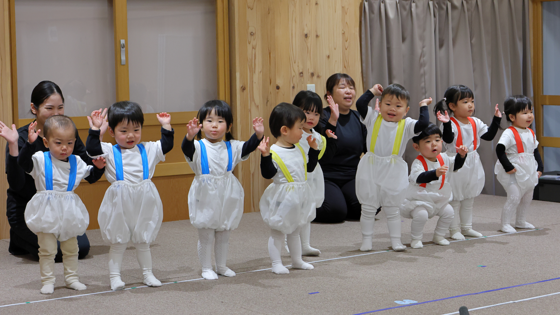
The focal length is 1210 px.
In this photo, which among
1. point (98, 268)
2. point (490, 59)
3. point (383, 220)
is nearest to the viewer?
point (98, 268)

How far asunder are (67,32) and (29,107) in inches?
24.9

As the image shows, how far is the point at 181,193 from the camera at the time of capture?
936cm

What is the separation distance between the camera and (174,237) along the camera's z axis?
26.3 feet

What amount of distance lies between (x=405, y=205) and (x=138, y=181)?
2.10 metres

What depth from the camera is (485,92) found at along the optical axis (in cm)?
1124

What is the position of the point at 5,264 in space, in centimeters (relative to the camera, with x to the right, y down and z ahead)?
(-152, 59, 670)

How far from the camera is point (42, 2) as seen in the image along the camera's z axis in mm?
8367

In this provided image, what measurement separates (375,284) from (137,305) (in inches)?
45.8

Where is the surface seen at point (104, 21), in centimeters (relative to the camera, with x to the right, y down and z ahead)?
(-128, -100, 885)

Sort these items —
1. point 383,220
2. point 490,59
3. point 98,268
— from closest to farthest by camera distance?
point 98,268 → point 383,220 → point 490,59

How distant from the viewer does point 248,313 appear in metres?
4.80

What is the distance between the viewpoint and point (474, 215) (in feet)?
30.1

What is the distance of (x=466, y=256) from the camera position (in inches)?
258

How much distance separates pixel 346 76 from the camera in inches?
321

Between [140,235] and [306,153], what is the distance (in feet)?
5.33

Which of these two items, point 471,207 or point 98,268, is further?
point 471,207

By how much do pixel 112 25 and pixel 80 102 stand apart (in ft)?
2.10

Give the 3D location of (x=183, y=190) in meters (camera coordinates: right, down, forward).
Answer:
(-0.75, 0.25, 9.37)

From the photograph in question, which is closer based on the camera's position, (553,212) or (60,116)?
(60,116)

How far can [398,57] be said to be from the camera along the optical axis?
416 inches

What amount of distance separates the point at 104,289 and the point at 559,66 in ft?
23.7

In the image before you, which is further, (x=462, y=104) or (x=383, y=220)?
(x=383, y=220)
